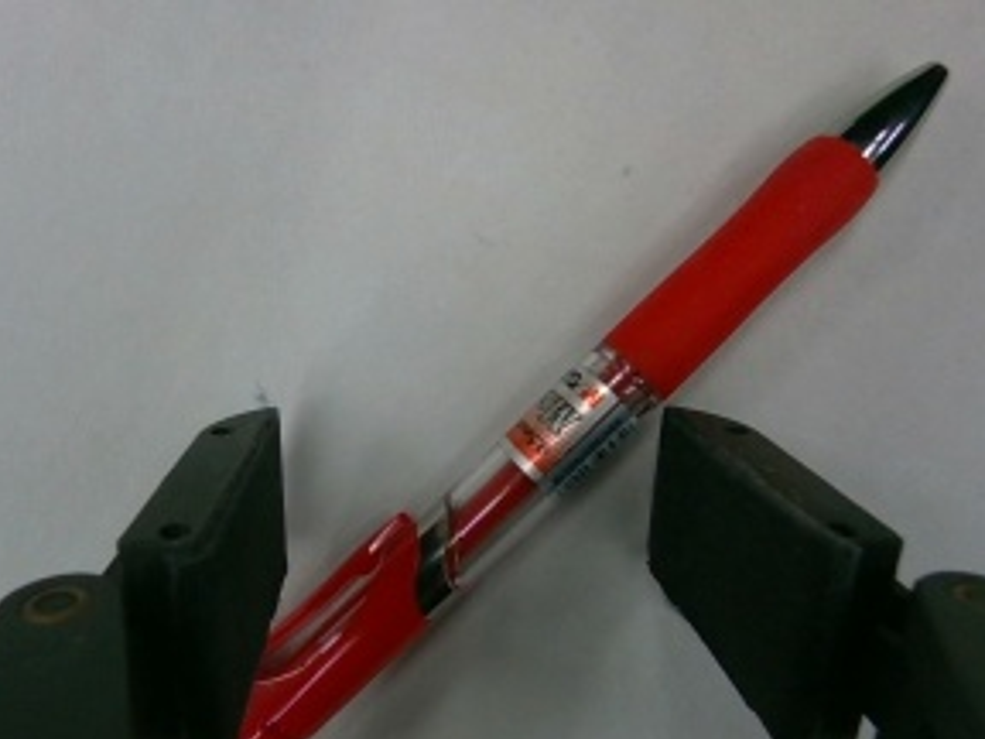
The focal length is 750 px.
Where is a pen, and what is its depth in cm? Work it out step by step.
Pixel: (364, 617)
Endpoints: (526, 416), (583, 475)
Size in pixels = √((583 − 526)² + (475 − 416)²) = 82 px
Physical size ≈ 1.1 cm
Depth = focal length × physical size / size in pixels = 750 × 1.1 / 82 = 10.1 cm
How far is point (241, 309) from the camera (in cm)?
11.4
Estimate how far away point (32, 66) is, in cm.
11.5
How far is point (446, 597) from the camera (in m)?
0.107
